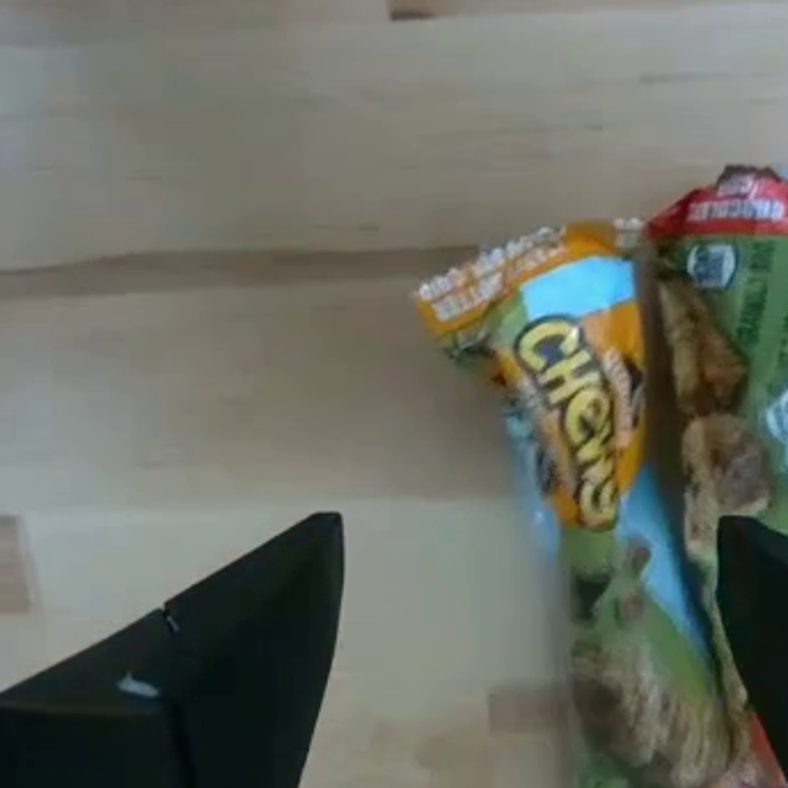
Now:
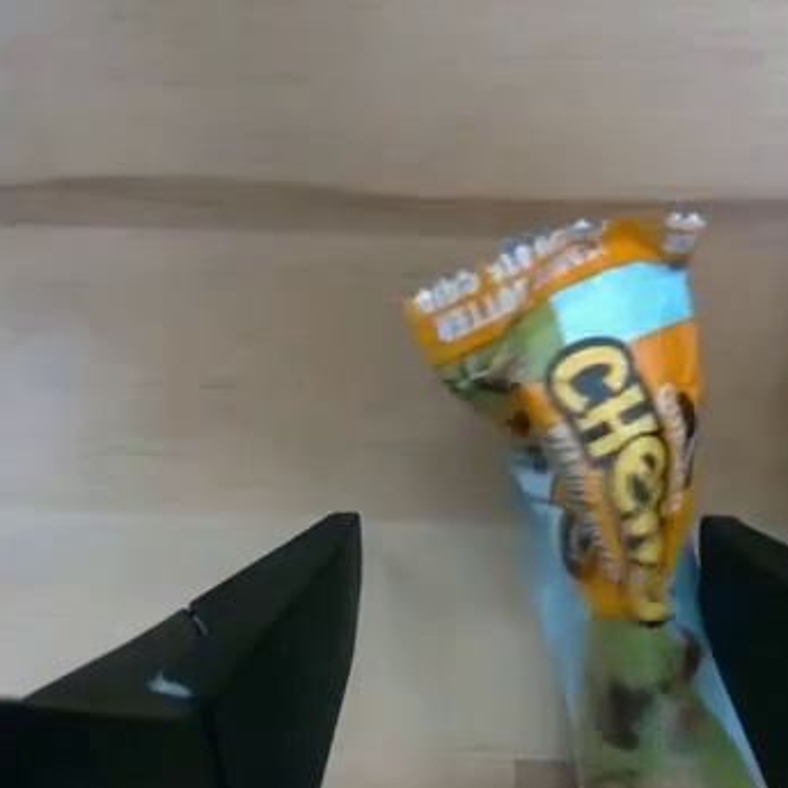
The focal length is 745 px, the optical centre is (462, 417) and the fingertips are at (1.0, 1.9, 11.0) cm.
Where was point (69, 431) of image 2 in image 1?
[123, 448]
